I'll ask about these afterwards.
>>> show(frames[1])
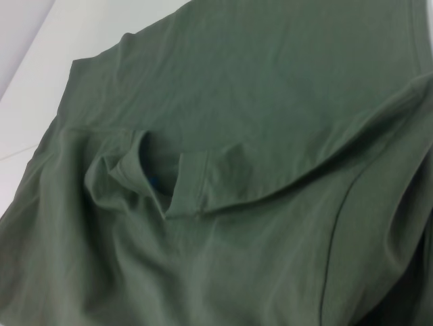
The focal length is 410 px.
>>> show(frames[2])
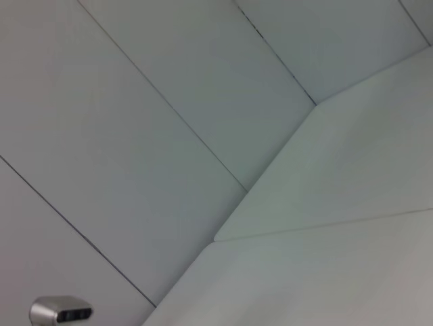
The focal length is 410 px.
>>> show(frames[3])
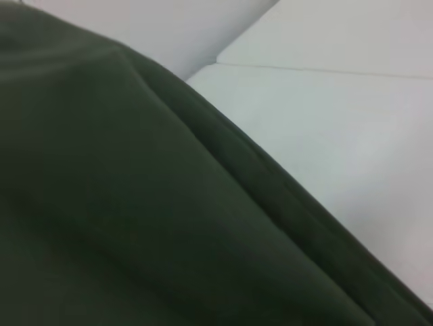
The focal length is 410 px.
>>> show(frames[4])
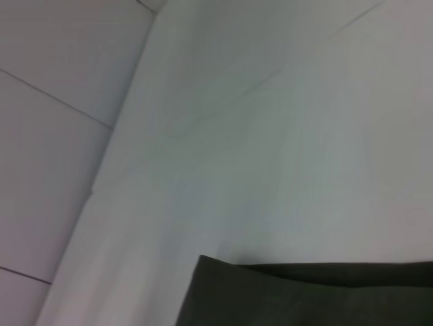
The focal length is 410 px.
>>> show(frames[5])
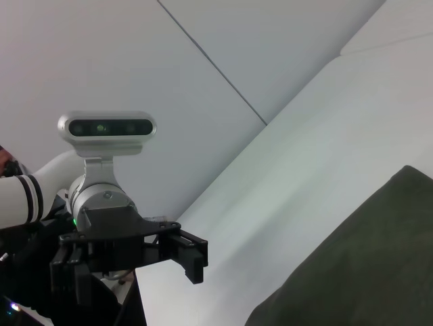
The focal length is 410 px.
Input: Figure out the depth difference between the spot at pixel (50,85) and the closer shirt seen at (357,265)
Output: 40.4 cm
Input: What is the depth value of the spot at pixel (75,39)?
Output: 76.4 cm
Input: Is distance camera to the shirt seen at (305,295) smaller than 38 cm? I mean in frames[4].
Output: Yes
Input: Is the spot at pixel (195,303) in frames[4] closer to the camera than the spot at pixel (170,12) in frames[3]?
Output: Yes
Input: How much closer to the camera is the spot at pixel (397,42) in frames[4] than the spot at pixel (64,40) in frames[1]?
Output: 49.3 cm
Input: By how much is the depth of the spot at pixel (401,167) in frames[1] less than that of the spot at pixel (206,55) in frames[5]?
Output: 60.1 cm
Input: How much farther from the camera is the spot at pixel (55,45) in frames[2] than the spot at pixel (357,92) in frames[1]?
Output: 65.7 cm
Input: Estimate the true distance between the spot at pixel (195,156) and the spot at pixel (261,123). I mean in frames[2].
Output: 23.8 cm
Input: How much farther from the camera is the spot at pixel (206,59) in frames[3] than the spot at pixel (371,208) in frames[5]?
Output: 35.6 cm
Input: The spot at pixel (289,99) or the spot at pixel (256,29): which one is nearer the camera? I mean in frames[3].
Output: The spot at pixel (289,99)
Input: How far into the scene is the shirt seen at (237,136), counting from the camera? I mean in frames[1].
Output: 34.1 cm
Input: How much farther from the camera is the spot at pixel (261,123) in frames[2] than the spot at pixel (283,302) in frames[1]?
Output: 95.4 cm
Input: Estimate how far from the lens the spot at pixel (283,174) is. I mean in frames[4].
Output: 36.8 cm
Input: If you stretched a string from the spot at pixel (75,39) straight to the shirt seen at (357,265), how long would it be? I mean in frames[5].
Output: 64.3 cm
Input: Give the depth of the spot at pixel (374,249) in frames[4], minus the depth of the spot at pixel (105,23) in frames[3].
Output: -39.7 cm
